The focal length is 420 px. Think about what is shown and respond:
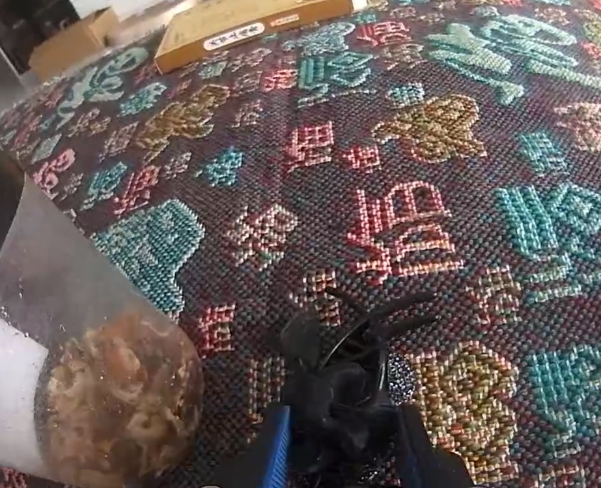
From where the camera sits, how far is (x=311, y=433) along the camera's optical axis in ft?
0.39

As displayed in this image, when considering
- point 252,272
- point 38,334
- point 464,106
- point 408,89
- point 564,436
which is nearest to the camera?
point 38,334

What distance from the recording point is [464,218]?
0.552 ft

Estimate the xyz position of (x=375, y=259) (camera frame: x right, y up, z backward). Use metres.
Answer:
(0.030, -0.006, -0.168)

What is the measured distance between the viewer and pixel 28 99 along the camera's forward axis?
0.50 metres

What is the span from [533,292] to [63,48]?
9.917 ft

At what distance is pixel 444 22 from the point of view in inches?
11.26

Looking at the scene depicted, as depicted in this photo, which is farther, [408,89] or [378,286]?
[408,89]

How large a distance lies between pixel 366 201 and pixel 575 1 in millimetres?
327

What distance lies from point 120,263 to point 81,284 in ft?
0.39

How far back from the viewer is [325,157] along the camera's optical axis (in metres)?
0.21

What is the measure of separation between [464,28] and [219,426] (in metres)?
0.30

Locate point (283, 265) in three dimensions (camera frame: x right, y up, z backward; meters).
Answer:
(-0.007, -0.009, -0.181)

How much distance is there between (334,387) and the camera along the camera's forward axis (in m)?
0.13

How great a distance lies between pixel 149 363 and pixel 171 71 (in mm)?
309

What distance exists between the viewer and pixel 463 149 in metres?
0.19

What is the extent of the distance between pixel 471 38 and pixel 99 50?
9.037ft

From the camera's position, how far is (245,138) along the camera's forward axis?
9.65 inches

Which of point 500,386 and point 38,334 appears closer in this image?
point 38,334

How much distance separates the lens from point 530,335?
13.1 centimetres

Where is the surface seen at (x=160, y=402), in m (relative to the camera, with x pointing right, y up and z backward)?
(-0.048, -0.051, -0.128)

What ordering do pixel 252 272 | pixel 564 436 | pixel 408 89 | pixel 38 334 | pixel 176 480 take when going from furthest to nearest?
1. pixel 408 89
2. pixel 252 272
3. pixel 176 480
4. pixel 564 436
5. pixel 38 334

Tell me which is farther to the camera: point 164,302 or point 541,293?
point 164,302
